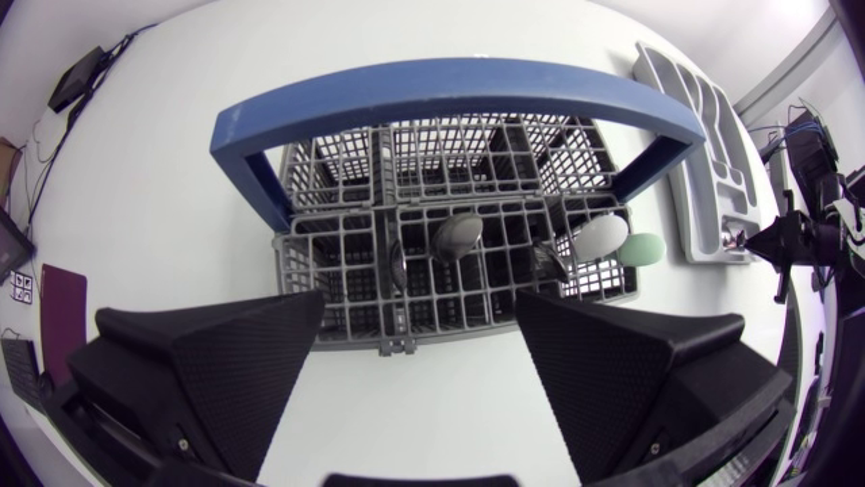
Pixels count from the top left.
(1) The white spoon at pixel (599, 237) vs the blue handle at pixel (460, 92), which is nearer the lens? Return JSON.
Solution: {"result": "blue handle"}
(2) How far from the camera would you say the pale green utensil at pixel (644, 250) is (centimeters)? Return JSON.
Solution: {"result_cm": 14.9}
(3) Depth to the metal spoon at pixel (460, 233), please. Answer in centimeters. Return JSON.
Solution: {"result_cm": 13.9}
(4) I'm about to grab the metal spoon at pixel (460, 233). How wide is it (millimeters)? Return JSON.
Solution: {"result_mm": 20}
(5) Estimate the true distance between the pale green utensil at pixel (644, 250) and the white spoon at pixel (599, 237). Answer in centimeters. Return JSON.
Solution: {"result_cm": 4.0}
